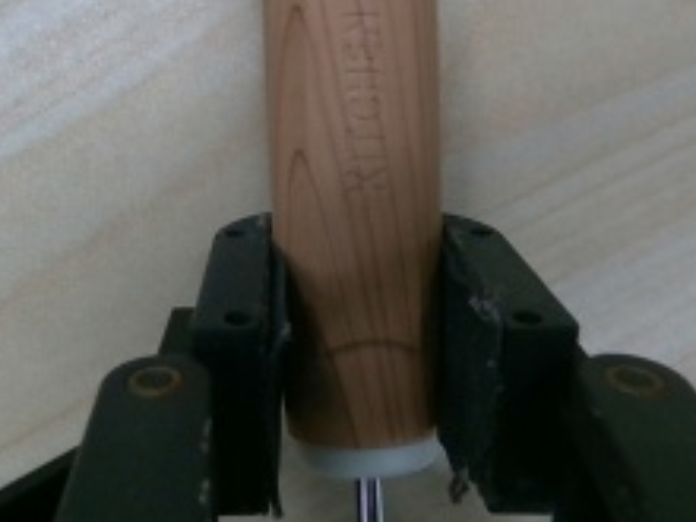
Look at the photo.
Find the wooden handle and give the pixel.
(349, 80)
